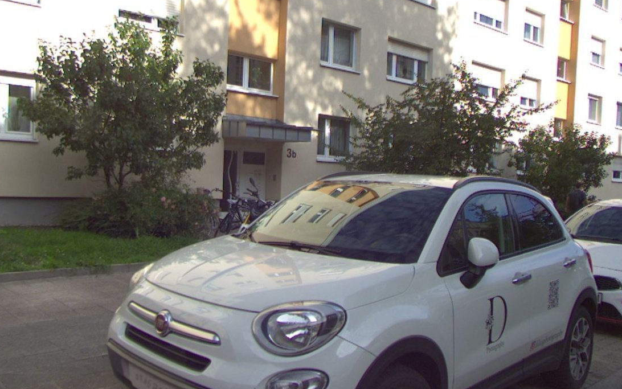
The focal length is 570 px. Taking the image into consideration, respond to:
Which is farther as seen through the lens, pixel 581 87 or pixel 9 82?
pixel 581 87

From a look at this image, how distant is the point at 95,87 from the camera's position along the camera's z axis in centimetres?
997

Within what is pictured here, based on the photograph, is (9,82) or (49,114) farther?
(9,82)

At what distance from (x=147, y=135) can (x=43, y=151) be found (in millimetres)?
3364

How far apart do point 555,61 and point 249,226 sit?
1024 inches

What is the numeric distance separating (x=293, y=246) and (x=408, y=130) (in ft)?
42.5

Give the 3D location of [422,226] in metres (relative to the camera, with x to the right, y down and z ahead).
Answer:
(0.64, 0.18, 3.41)

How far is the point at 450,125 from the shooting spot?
15.2m

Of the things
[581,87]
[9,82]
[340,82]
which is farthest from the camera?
[581,87]

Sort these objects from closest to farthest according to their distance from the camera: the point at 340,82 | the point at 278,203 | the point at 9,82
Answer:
the point at 278,203
the point at 9,82
the point at 340,82

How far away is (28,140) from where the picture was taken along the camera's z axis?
11.3m

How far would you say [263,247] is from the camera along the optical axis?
322cm

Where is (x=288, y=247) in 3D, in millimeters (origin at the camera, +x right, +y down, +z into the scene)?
(-138, 302, 3364)

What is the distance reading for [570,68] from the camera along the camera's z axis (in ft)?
94.8

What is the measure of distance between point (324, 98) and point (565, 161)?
11.0m

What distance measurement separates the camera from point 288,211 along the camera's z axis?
414cm

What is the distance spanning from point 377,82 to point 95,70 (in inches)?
408

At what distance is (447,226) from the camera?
10.9 ft

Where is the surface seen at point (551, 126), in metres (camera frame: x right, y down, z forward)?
(10.59, -2.92, 26.79)

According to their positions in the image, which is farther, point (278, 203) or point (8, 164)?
point (8, 164)

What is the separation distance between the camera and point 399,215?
15.0 ft

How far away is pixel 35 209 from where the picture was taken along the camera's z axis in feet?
37.8

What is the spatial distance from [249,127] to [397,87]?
7233 mm
